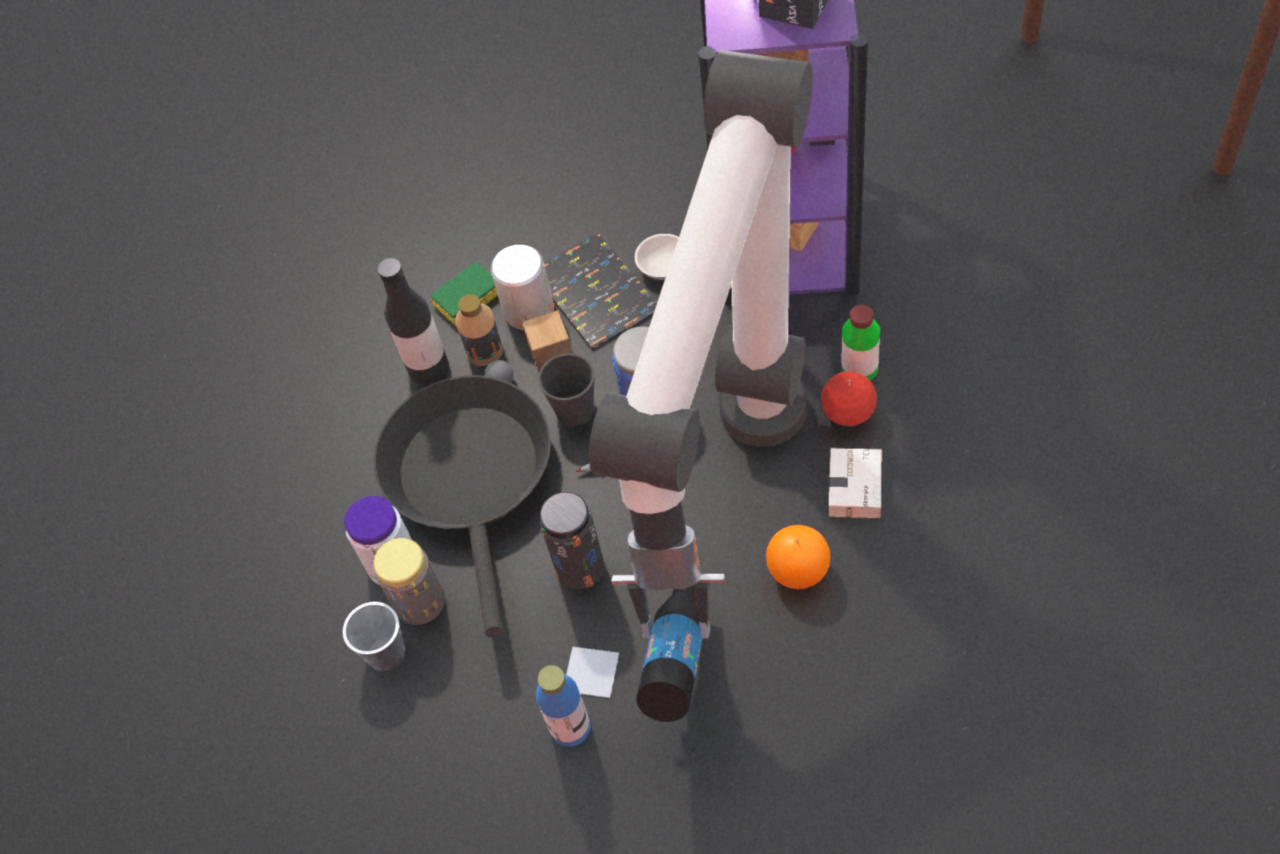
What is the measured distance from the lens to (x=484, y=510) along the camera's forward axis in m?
1.977

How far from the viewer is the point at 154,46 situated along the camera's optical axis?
254.6 centimetres

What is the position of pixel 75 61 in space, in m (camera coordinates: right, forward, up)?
(-0.968, 2.546, 0.627)

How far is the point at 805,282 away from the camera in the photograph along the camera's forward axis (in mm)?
2120

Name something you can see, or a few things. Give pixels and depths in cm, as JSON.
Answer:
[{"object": "jar", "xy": [409, 581], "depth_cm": 180.5}, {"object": "bottle", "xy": [861, 342], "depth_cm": 195.3}]

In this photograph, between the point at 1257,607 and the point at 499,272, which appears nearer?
the point at 1257,607

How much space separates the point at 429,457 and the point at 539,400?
0.172 meters

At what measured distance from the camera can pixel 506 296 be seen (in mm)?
2071

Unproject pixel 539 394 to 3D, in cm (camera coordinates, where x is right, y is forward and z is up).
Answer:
(-14.0, 207.3, 4.5)

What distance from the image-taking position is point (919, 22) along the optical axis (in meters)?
2.386

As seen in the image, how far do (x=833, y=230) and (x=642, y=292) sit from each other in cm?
29.5

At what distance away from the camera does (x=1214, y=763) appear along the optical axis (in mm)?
1700

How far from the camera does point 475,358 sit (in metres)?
2.097

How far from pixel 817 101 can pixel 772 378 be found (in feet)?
1.168

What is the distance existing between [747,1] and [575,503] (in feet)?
2.084

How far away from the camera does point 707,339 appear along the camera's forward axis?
1578 millimetres

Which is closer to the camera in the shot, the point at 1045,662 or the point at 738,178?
the point at 738,178

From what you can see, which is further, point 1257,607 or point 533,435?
point 533,435
